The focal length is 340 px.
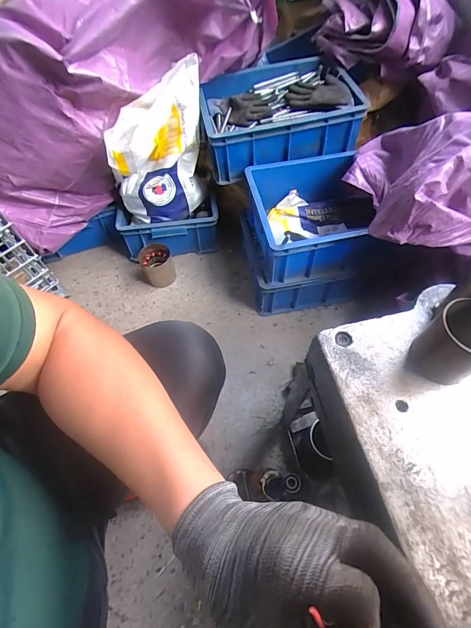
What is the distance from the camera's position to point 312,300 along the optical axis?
94.7 centimetres

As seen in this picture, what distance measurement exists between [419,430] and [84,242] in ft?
3.242

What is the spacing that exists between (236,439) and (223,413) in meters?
0.066

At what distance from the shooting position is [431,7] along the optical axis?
0.769 metres

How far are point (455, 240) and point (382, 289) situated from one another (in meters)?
0.294

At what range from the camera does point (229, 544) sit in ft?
0.758

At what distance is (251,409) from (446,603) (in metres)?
0.549

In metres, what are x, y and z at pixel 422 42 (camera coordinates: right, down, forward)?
(0.447, -0.649, 0.804)

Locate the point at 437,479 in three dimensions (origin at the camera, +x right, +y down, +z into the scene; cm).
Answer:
(21.1, 17.2, 35.2)

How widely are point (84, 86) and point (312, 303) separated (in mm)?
733

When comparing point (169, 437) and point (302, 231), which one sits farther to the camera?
point (302, 231)

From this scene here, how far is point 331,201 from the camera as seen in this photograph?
962 mm

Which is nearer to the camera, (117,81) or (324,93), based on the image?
(117,81)

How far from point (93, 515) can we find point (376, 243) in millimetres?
723

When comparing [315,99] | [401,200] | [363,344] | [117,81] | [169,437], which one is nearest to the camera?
[169,437]

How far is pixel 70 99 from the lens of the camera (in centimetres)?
69.3

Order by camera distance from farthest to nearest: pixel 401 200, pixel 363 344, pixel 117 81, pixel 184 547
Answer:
pixel 117 81
pixel 401 200
pixel 363 344
pixel 184 547

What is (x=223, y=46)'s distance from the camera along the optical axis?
0.799m

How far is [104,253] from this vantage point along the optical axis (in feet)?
3.457

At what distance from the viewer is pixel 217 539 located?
0.785 ft

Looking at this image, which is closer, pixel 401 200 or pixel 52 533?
pixel 52 533

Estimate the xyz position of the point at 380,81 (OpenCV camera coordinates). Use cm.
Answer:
(38.8, -62.4, 90.2)

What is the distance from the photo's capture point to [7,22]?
0.685 m
